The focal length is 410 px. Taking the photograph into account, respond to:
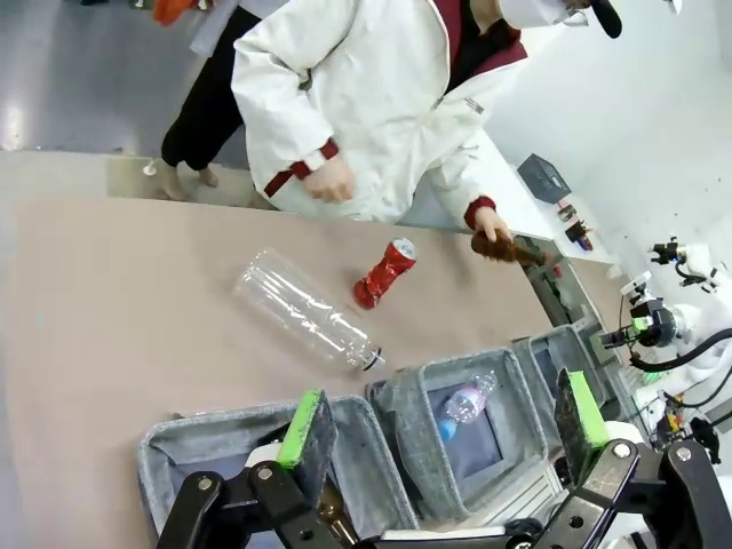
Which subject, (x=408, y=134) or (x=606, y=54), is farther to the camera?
(x=606, y=54)

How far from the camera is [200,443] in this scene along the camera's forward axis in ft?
1.34

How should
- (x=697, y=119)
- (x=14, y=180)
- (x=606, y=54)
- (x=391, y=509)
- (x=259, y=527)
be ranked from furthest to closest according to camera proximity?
(x=697, y=119)
(x=606, y=54)
(x=14, y=180)
(x=391, y=509)
(x=259, y=527)

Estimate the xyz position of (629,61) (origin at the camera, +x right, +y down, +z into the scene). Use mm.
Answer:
(1638, -1366, 1951)

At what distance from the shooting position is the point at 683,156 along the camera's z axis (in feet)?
7.97

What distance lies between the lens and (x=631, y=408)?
156.5 centimetres

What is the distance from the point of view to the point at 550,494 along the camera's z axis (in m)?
0.91

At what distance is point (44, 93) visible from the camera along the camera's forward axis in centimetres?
143.5

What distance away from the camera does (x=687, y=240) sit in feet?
8.09

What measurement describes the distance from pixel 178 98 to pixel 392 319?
195.8cm

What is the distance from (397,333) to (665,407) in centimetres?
165.6

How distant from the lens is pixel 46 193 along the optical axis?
126.0 centimetres

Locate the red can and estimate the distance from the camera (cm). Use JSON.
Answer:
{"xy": [384, 275], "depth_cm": 65.5}

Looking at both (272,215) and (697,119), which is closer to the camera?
(272,215)

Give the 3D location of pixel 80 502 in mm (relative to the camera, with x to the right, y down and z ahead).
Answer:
(-287, 223, 302)

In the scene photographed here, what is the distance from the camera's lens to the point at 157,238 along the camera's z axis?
53.0 centimetres

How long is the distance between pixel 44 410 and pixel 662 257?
2.20 metres

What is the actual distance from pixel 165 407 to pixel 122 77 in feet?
7.11
